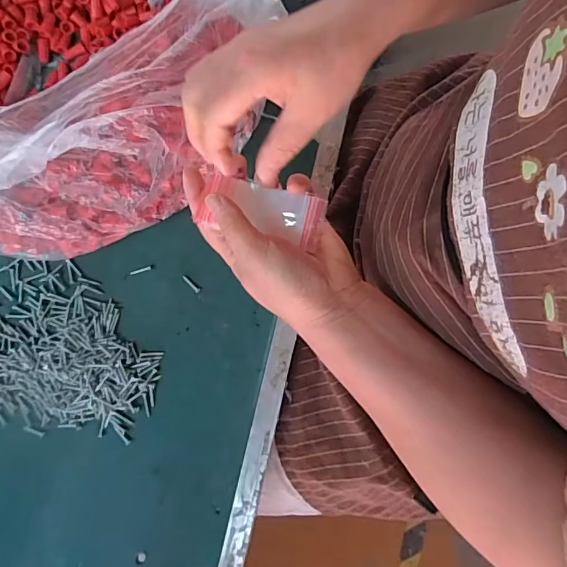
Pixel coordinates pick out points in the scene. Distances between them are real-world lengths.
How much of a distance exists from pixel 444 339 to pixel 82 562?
1.145 ft

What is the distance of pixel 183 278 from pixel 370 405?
201 millimetres

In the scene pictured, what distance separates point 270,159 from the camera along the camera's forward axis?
0.29 meters

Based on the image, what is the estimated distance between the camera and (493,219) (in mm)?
233

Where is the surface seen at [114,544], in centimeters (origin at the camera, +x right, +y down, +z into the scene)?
(-14.1, 21.1, 41.5)

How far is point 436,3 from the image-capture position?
0.26 meters

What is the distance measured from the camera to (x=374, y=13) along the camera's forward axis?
0.25m

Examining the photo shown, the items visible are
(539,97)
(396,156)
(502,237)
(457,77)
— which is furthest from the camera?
(457,77)

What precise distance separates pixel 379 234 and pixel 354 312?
0.222 feet

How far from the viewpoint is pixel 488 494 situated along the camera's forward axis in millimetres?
286

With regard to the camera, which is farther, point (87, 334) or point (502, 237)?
point (87, 334)

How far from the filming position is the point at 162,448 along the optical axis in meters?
0.42

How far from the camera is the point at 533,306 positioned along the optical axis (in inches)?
8.69

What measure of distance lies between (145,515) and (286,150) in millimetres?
330

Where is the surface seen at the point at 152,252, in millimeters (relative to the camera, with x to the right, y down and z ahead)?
(-122, -34, 424)

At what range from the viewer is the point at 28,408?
41.1 cm

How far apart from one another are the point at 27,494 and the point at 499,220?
1.414 ft

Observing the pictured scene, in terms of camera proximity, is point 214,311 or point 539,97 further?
point 214,311

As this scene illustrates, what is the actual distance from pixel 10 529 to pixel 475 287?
42.3 cm

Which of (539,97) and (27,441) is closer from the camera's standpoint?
(539,97)

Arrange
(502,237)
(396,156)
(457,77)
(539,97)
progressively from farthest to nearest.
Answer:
(457,77) > (396,156) > (502,237) > (539,97)

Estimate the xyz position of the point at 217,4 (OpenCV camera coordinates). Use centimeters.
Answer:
(-5.6, -24.1, 36.0)

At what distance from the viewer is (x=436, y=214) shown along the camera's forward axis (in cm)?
29.7
